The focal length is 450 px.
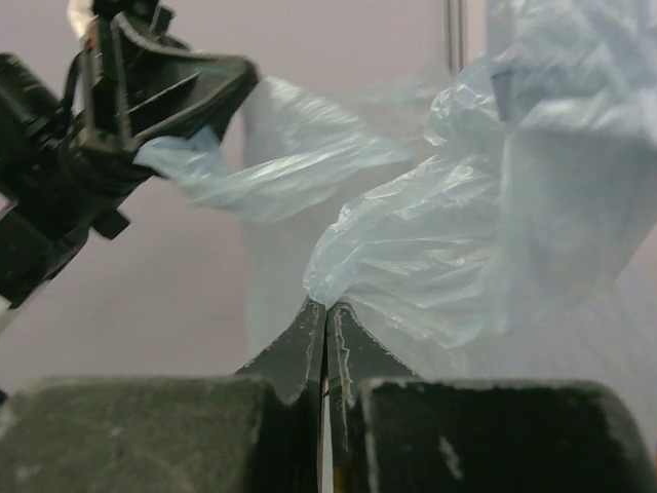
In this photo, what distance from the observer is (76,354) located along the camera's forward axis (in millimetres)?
724

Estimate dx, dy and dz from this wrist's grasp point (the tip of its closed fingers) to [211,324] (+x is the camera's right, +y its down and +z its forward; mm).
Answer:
(-213, 125, 665)

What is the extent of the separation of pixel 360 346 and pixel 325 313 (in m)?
0.025

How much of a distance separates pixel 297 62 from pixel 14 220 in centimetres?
49.8

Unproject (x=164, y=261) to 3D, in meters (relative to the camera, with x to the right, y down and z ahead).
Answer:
(-0.273, 0.025, 0.742)

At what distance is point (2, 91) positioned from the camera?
294mm

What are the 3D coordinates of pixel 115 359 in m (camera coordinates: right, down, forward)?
(-0.363, 0.194, 0.755)

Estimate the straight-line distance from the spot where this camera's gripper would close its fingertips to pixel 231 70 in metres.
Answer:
0.140

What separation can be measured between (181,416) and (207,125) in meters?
0.236

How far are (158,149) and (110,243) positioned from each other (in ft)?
1.700

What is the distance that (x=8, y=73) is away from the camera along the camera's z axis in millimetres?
300

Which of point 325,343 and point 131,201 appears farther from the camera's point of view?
point 131,201

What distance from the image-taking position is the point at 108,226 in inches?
13.84

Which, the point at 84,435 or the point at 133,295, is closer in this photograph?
the point at 84,435

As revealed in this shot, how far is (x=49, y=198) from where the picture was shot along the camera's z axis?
0.319 metres

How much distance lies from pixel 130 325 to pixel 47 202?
0.475 metres

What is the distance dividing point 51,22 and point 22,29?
40 millimetres

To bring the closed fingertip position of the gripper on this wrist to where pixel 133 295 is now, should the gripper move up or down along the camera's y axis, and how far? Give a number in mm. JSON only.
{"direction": "down", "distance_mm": 64}

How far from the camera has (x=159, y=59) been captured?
24.9 cm

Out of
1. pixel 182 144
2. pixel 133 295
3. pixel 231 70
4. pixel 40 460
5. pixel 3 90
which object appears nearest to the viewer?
pixel 40 460

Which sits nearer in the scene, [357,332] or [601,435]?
[601,435]

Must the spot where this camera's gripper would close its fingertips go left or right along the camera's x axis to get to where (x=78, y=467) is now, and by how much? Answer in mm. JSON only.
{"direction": "left", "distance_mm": 16}

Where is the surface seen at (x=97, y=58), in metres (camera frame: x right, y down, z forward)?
(-0.134, -0.110, 0.257)

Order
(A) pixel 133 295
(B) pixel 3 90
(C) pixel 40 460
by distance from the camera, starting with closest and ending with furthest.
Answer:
(C) pixel 40 460 < (B) pixel 3 90 < (A) pixel 133 295

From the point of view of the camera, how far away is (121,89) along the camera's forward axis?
0.255 m

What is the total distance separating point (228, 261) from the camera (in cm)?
79.3

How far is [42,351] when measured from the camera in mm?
700
